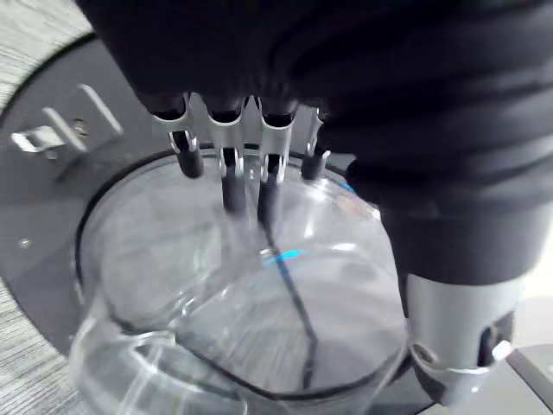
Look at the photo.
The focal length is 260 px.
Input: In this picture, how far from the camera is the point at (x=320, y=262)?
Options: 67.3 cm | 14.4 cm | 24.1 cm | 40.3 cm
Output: 24.1 cm
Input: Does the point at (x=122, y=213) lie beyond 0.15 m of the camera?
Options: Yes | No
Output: Yes
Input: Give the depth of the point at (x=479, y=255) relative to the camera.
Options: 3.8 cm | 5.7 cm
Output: 5.7 cm
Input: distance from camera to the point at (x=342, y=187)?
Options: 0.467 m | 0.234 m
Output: 0.234 m
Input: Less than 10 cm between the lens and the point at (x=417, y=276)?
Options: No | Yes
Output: Yes
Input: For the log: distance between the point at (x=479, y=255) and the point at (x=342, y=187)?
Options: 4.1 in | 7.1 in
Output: 7.1 in
